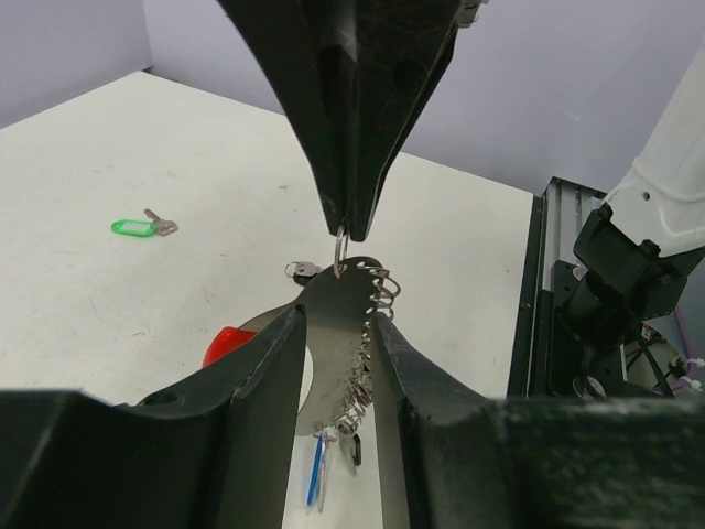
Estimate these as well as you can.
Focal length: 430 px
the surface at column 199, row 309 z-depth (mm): 410
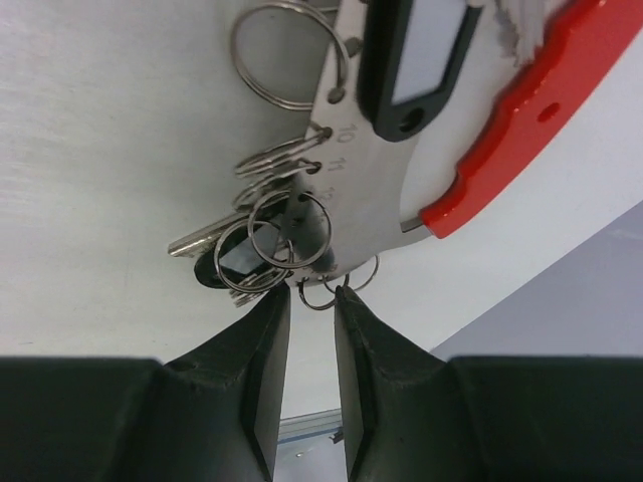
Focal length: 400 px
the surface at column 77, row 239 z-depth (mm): 103
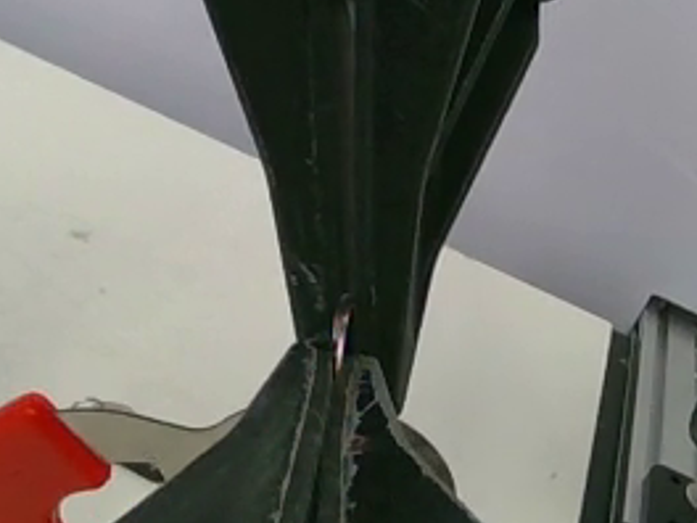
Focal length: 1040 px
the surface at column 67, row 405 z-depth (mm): 482
